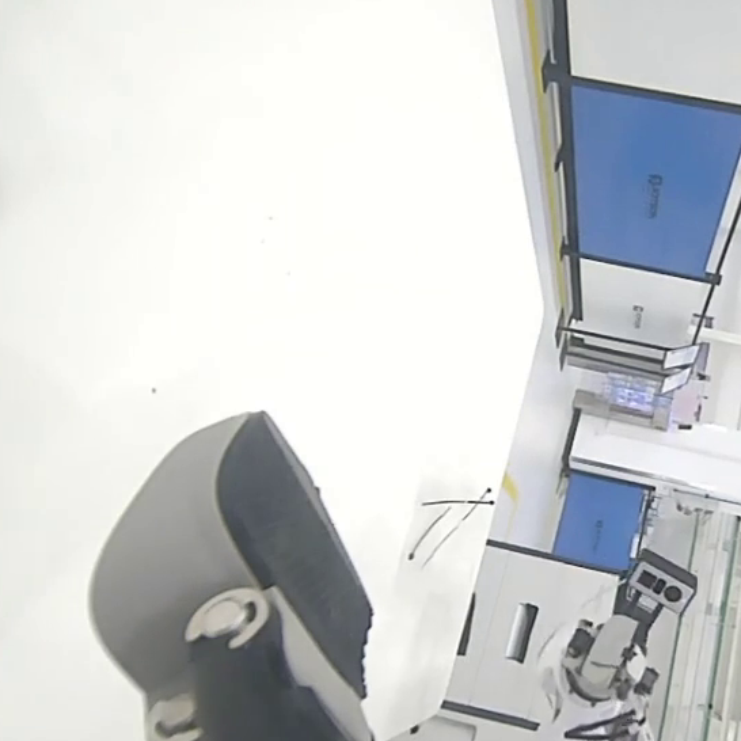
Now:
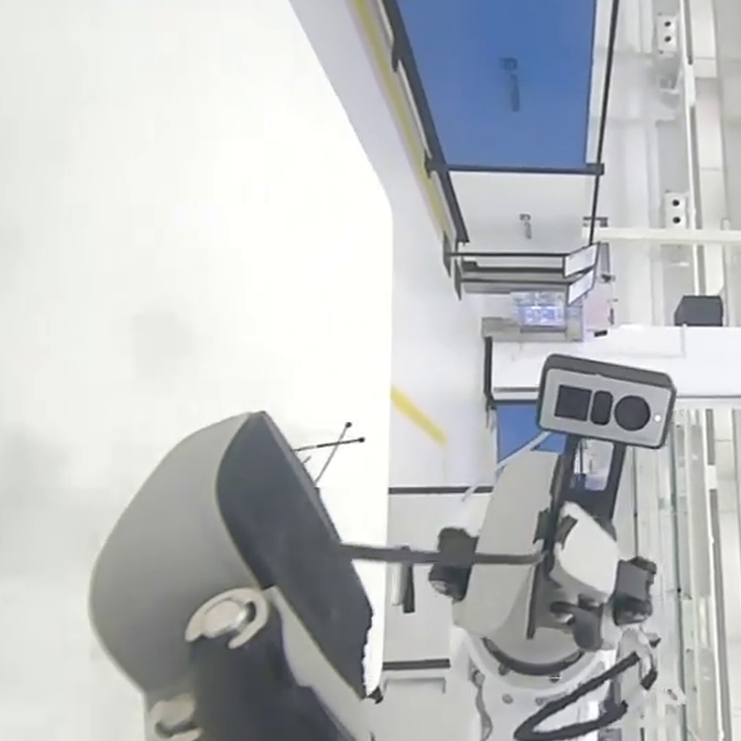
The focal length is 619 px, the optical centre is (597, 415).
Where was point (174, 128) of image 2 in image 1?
[443, 273]
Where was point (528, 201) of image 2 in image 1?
[644, 295]
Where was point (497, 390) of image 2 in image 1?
[574, 459]
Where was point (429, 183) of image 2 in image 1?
[560, 265]
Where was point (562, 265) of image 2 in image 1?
[663, 357]
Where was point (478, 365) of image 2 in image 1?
[562, 432]
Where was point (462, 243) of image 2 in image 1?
[575, 320]
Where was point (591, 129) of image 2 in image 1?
[716, 242]
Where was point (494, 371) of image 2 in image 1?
[576, 441]
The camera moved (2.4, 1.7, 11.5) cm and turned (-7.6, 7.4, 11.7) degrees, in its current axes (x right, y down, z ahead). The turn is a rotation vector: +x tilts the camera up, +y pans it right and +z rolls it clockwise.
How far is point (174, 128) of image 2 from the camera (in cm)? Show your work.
Match in image 1: (443, 273)
Lens distortion: too large to triangulate
Depth ≈ 33.6 cm
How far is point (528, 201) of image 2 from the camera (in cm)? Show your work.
Match in image 1: (644, 295)
Lens distortion: small
With the camera's turn undone = (644, 295) rotated by (7.6, -7.4, -11.7) degrees = (530, 208)
Shift in y = 208 - 201 = 7 px, too small to triangulate
Depth ≈ 378.5 cm
